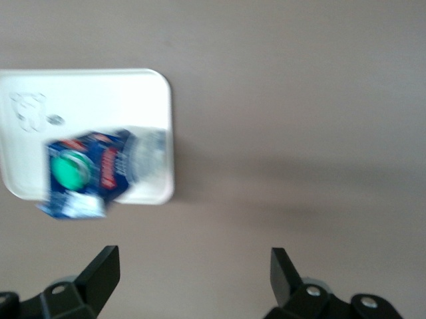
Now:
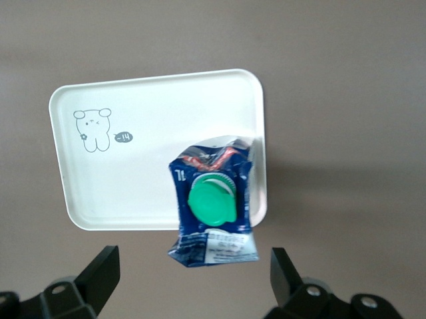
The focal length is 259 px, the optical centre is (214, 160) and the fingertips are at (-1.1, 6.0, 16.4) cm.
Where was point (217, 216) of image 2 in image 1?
[69, 183]
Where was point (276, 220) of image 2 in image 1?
[185, 201]
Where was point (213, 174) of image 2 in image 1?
[76, 154]
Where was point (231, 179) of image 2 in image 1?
[90, 158]
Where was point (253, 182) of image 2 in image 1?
[155, 166]
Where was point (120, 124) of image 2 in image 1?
[52, 109]
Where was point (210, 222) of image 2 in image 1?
[67, 187]
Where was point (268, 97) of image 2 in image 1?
[177, 95]
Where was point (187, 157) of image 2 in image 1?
[66, 140]
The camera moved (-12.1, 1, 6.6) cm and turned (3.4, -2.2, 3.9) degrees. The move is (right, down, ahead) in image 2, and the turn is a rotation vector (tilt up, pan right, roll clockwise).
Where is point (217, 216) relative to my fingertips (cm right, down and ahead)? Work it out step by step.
Same point in image 1: (69, 183)
Lens distortion: small
With the camera's turn undone = (69, 183) rotated by (-3.4, 2.2, -3.9) degrees = (83, 207)
Disparity in x = 83 - 217 = -134 px
Pixels from centre = 83 - 214 = -131 px
Depth = (focal length * move right - pixels from centre * move ahead) / disparity = (259 * (-12.1) - (-131) * 6.6) / (-134) = (-3133.9 - (-864.6)) / (-134) = -2269.3 / (-134) = 16.9 cm
Right of the camera = (x - centre x) * depth / focal length = (217 - 214) * 16.9 / 259 = 0.2 cm
Down from the camera = (y - centre y) * depth / focal length = (216 - 160) * 16.9 / 259 = 3.7 cm
Offset = (right, down, depth) - fingertips = (0.2, 3.7, 16.9) - (-1.1, 6.0, 16.4) = (1.3, -2.3, 0.5) cm
Between the fingers? no
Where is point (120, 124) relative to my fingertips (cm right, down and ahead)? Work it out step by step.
Same point in image 1: (52, 109)
Lens distortion: small
With the camera's turn undone = (52, 109) rotated by (-3.4, 2.2, -3.9) degrees = (64, 136)
Disparity in x = 64 - 120 = -56 px
Pixels from centre = 64 - 214 = -150 px
Depth = (focal length * move right - pixels from centre * move ahead) / disparity = (259 * (-12.1) - (-150) * 6.6) / (-56) = (-3133.9 - (-990)) / (-56) = -2143.9 / (-56) = 38.3 cm
Right of the camera = (x - centre x) * depth / focal length = (120 - 214) * 38.3 / 259 = -13.9 cm
Down from the camera = (y - centre y) * depth / focal length = (124 - 160) * 38.3 / 259 = -5.3 cm
Offset = (right, down, depth) - fingertips = (-13.9, -5.3, 38.3) - (-1.1, 6.0, 16.4) = (-12.8, -11.3, 21.9) cm
Between the fingers? no
